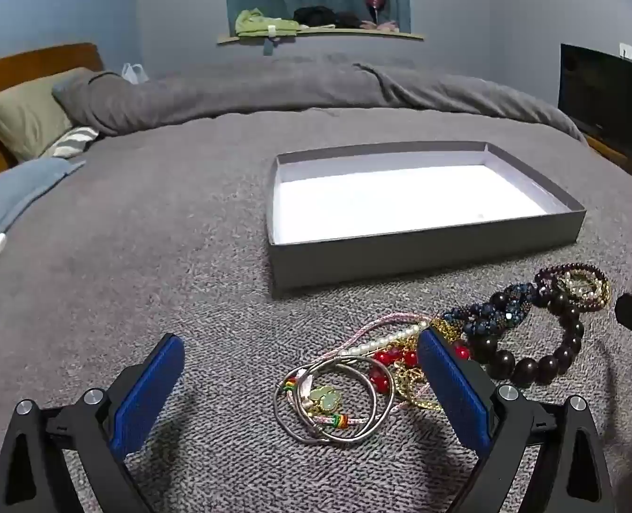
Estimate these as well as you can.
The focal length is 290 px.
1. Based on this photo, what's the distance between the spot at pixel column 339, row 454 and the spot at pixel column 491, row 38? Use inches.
around 116.3 inches
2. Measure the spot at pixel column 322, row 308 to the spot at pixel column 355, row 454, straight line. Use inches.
around 3.7 inches
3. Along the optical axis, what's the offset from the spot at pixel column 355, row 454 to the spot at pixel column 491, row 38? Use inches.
around 60.7 inches
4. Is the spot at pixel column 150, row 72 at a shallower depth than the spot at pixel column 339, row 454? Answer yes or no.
no
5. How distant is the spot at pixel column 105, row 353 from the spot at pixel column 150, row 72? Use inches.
around 100.1 inches
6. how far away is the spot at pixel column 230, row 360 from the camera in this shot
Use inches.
around 5.8 inches
